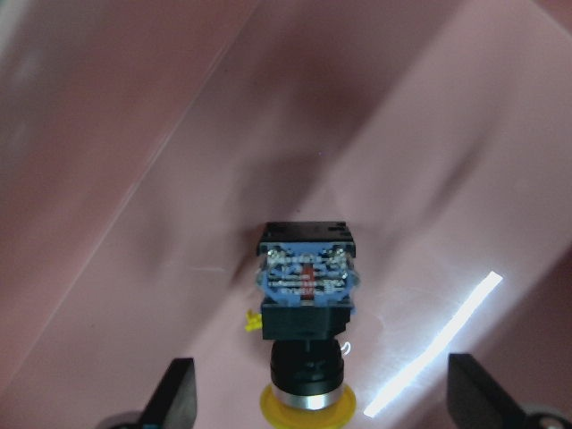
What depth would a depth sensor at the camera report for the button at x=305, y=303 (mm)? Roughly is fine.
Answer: 147 millimeters
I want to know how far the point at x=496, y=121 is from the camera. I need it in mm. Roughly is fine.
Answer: 157 millimeters
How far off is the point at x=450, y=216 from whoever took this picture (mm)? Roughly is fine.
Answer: 167 millimeters
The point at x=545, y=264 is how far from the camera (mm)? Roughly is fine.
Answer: 172 millimeters
